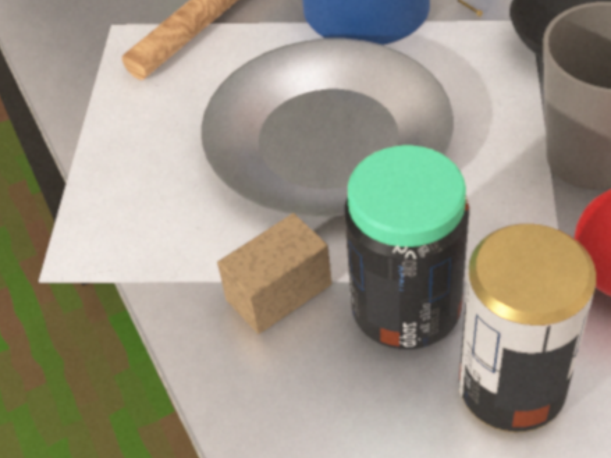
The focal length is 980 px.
Query: How far from the camera would you say the point at <288, 139> is?
Result: 29.1 inches
Query: Which sits closer to the camera, the point at <284, 89> or the jar at <407, 245>, in this frame?
Result: the jar at <407, 245>
Query: Depth to the point at <556, 368>, please.
Result: 20.5 inches
Query: What's the camera depth reading for the plate at <319, 120>?
Result: 29.5 inches
Query: Give me the depth of the cup at <596, 117>.
Result: 24.6 inches
